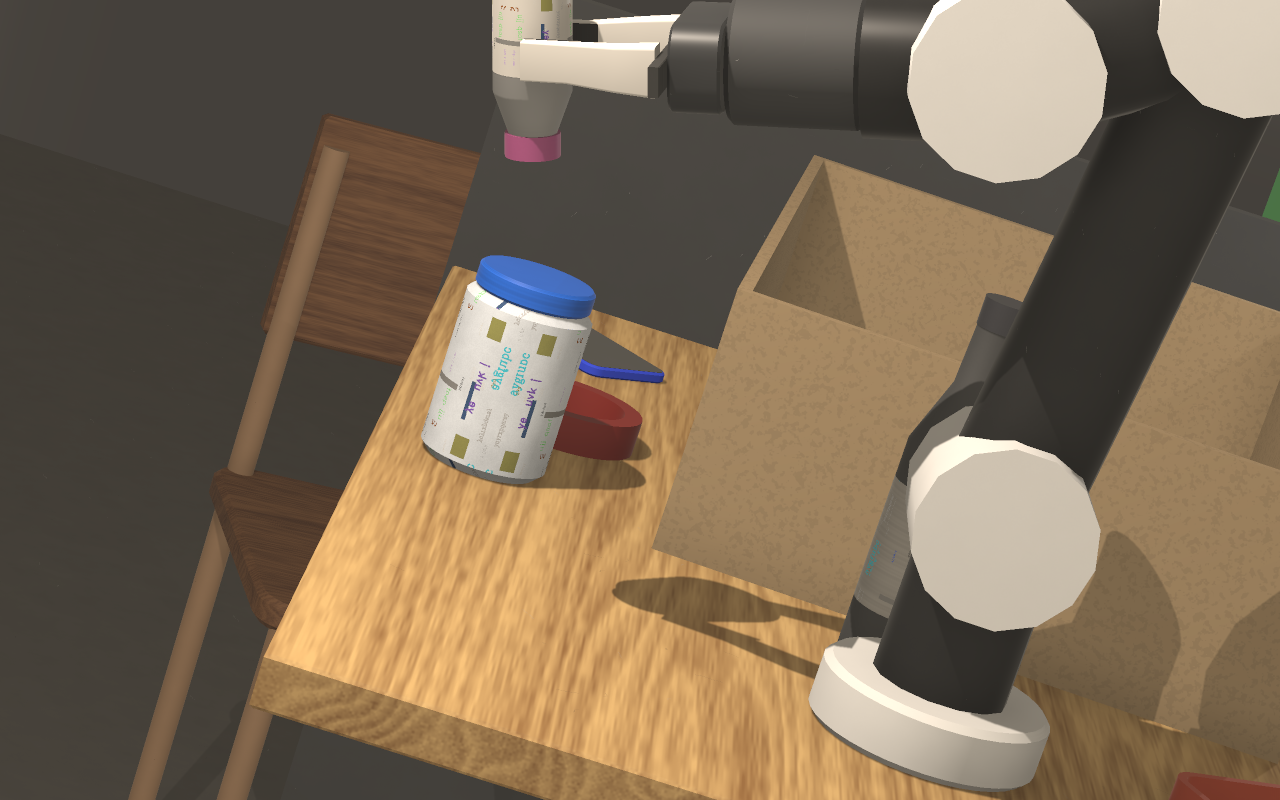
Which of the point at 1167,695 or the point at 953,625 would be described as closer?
the point at 953,625

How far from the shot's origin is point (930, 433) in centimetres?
190.3

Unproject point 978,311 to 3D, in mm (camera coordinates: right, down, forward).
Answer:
(260, -68, 2639)

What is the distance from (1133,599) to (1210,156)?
1.235ft

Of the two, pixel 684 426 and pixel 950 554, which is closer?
pixel 950 554

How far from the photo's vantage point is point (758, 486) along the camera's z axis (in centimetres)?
207.9

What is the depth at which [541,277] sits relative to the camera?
2128 mm

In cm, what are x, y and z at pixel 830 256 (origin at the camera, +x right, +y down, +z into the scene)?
(14.7, -11.0, 264.5)

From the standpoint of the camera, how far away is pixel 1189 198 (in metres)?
1.785

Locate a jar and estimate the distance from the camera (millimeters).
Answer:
(509, 370), 2104 millimeters

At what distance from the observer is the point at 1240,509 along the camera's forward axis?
6.710ft

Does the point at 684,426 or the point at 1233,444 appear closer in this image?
the point at 684,426

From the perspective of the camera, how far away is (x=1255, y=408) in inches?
103.43

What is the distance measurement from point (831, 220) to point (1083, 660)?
2.123 ft

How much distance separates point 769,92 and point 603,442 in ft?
1.727

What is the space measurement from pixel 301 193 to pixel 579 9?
827 mm

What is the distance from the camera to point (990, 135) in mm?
1731

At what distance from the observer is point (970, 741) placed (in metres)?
1.830
